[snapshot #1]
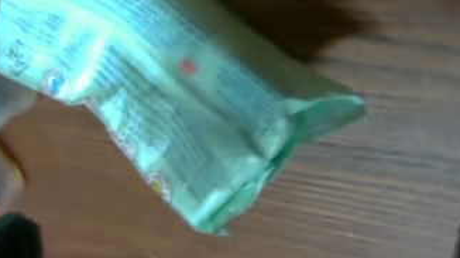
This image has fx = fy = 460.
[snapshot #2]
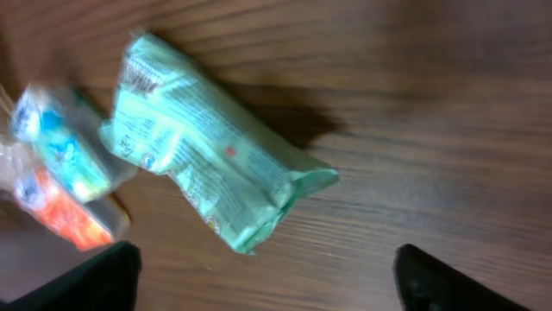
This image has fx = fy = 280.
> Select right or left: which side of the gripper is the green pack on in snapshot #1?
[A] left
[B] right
A
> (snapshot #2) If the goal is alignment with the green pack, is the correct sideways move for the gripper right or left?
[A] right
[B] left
B
